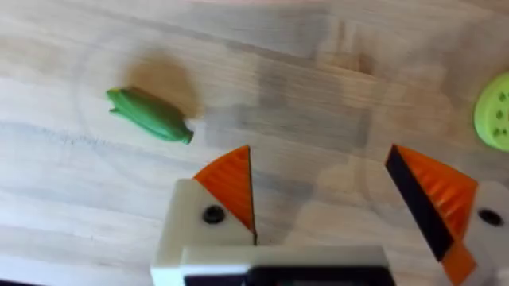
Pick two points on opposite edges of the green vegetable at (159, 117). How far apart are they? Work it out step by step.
Physical size ≈ 9.5 cm
Endpoints: (107, 90), (193, 135)
Size in pixels = √((193 - 107)² + (135 - 90)²) = 97 px
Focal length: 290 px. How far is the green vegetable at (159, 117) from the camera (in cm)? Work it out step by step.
Depth = focal length · physical size / size in pixels = 290 · 9.5 / 97 = 28.4 cm
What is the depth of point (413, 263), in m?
0.393
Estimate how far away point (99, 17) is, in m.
0.289
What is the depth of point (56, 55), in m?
0.296
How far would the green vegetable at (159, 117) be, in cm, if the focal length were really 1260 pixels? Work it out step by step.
Depth = focal length · physical size / size in pixels = 1260 · 9.5 / 97 = 123.4 cm
